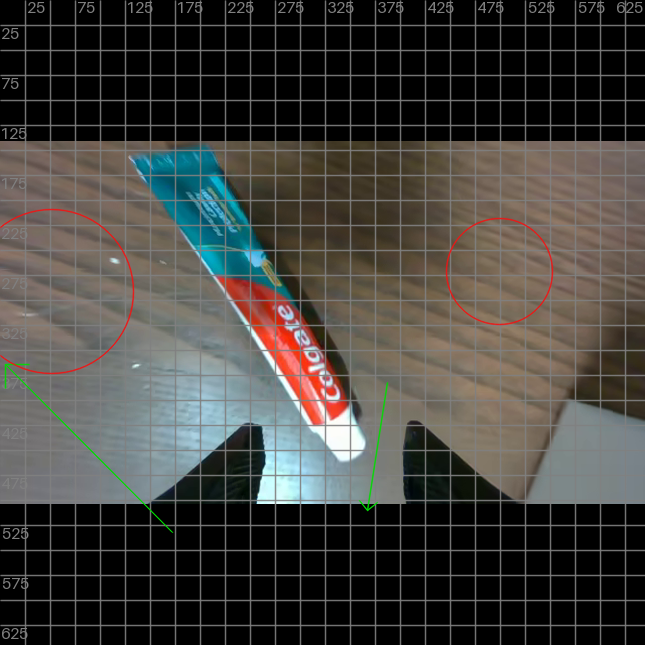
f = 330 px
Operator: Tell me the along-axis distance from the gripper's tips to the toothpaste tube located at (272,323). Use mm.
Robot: 43 mm forward.
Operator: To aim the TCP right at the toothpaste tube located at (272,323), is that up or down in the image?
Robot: Shift up.
